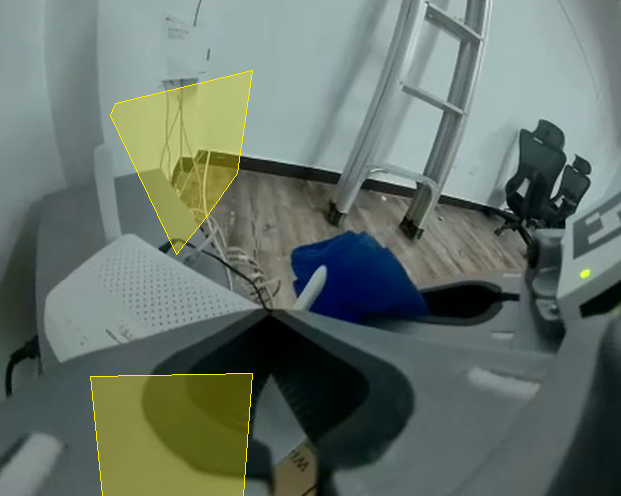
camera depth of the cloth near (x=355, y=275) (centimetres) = 14.9
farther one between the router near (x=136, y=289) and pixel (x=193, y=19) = pixel (x=193, y=19)
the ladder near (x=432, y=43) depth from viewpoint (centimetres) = 82.7
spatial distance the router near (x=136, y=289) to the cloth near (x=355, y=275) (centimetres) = 18.5
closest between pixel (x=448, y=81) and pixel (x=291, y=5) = pixel (x=291, y=5)
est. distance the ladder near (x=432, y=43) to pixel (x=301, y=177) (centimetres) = 108.4
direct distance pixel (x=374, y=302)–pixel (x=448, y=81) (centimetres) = 152.6
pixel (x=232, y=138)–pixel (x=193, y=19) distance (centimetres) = 59.9
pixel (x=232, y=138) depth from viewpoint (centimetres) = 98.1
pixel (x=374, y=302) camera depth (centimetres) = 15.4
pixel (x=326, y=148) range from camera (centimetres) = 117.4
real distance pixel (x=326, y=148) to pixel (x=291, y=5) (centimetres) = 75.6
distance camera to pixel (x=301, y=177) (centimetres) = 127.0
